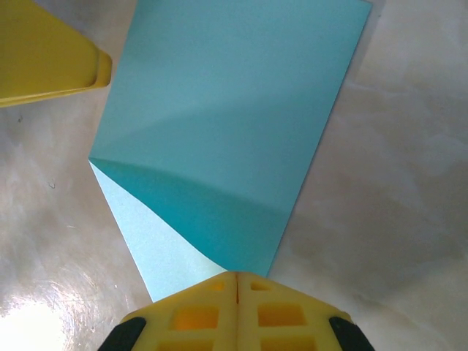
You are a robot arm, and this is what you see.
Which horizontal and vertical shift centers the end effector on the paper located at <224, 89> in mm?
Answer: Left by 5 mm, up by 51 mm.
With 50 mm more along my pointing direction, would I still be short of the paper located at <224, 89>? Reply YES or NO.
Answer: YES.
